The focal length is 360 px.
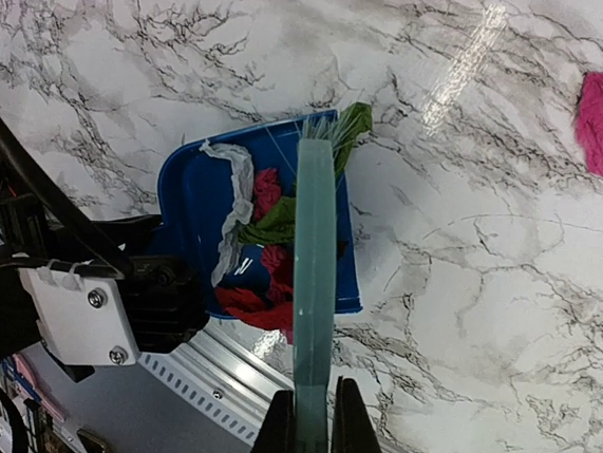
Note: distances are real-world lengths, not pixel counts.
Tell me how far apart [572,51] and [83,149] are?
1.361 feet

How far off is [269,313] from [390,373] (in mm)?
128

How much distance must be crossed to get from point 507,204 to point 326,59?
0.506ft

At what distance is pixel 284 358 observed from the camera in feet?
0.985

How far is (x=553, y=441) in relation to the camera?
0.250m

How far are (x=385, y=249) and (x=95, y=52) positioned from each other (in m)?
0.307

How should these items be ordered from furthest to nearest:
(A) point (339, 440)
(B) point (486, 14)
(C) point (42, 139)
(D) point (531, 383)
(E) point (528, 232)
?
(C) point (42, 139)
(D) point (531, 383)
(E) point (528, 232)
(B) point (486, 14)
(A) point (339, 440)

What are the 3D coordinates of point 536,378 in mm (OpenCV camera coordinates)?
(195, 126, 240)

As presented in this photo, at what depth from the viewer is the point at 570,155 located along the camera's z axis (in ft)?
0.636

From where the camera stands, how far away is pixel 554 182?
20.2 centimetres

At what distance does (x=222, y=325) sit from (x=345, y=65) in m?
0.234

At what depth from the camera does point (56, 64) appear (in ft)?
0.958

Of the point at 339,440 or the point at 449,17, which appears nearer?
the point at 339,440

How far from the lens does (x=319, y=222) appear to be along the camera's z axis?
8.7 centimetres

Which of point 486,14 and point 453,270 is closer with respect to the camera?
point 486,14

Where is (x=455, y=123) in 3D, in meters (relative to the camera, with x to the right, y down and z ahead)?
(0.099, -0.066, 0.213)

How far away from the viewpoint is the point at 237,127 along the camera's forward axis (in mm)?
255

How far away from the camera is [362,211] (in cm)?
24.7

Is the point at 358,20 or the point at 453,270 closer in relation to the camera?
the point at 358,20

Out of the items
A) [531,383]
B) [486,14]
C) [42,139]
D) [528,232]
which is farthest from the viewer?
[42,139]

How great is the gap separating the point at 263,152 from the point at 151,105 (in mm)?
135

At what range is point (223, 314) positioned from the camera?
0.761 feet

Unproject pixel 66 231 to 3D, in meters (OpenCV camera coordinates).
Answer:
(-0.118, 0.003, 0.156)
